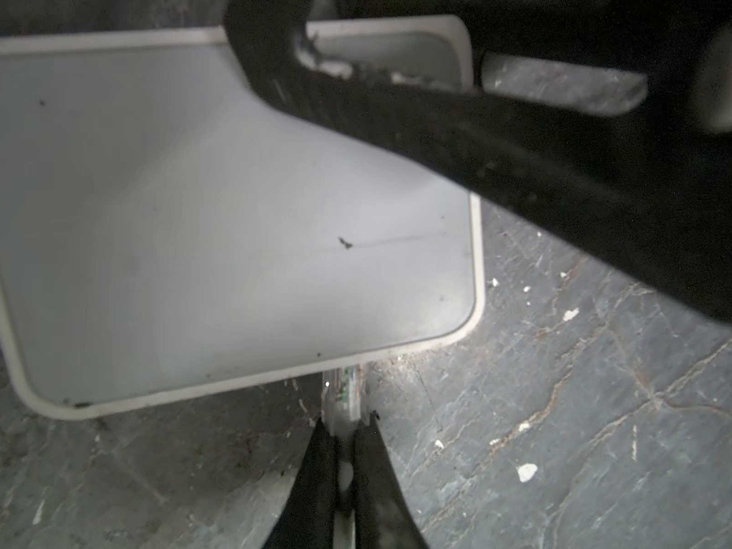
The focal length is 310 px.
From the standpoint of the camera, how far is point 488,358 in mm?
108

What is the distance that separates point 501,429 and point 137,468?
0.116 meters

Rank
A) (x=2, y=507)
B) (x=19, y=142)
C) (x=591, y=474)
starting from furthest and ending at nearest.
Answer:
(x=591, y=474), (x=2, y=507), (x=19, y=142)

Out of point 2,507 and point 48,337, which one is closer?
point 48,337

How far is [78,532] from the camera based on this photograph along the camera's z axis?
3.43 inches

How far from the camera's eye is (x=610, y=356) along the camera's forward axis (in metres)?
0.119

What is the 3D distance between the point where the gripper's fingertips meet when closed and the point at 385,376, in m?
0.022

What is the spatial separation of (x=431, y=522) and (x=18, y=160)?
0.150 m

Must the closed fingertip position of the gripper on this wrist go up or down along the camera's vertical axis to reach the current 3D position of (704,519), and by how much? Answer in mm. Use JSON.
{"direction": "down", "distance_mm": 48}

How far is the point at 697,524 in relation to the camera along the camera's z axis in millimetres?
142

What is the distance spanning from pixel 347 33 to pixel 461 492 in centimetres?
13.6

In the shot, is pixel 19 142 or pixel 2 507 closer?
pixel 19 142

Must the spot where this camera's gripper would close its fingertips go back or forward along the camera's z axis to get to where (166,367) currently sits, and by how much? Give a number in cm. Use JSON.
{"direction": "back", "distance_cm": 2.9}

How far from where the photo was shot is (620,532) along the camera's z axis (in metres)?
0.134

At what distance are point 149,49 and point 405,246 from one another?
0.221ft

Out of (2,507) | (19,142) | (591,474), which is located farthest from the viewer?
(591,474)

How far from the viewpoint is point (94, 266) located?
0.063 m

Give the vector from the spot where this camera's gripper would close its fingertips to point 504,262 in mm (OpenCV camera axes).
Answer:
(52, -50, 7)

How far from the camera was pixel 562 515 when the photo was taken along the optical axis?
126 millimetres

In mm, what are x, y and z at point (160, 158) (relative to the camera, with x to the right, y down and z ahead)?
(-44, -23, 63)

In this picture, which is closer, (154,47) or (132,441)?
(154,47)

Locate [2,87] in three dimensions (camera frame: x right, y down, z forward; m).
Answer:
(-0.072, -0.034, 0.054)

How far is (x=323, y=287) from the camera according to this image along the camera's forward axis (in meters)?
0.073

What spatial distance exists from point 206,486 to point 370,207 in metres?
0.092

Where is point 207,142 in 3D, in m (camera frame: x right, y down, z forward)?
(-0.035, -0.027, 0.064)

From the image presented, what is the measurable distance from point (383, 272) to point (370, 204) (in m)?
0.016

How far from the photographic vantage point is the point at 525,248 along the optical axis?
104mm
